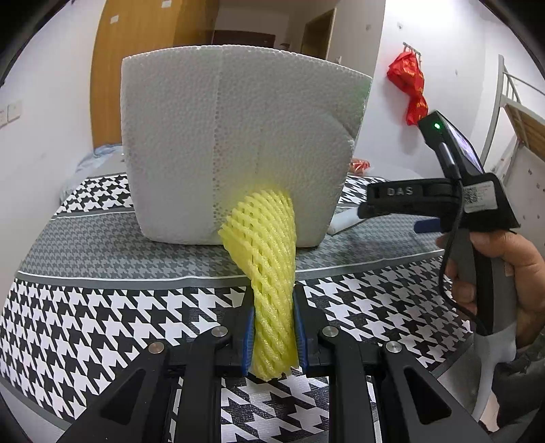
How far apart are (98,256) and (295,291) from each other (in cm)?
18.3

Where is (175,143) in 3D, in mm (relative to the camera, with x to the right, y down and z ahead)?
(-62, -59, 112)

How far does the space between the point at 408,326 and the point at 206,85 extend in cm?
23.1

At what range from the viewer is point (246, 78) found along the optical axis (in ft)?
0.308

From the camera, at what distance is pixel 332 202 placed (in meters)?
0.163

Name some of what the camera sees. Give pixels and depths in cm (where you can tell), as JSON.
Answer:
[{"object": "yellow foam net sleeve", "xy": [266, 258]}, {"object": "white foam box", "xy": [234, 146], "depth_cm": 12.1}, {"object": "houndstooth tablecloth", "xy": [102, 323]}]

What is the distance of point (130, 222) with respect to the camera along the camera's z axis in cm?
19.3

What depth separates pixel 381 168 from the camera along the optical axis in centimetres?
49.2

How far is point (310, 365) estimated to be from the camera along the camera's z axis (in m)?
0.065

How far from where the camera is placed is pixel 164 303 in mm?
132

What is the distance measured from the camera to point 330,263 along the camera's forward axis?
0.190 meters

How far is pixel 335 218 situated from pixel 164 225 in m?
0.179

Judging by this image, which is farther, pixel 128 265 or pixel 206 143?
pixel 128 265

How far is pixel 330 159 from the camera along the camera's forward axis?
0.452 feet

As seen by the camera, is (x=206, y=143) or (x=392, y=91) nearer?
(x=206, y=143)

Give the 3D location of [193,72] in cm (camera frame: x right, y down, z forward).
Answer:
(-4.6, -9.4, 8.5)

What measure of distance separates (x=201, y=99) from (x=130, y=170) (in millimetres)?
76

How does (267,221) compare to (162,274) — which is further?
(162,274)
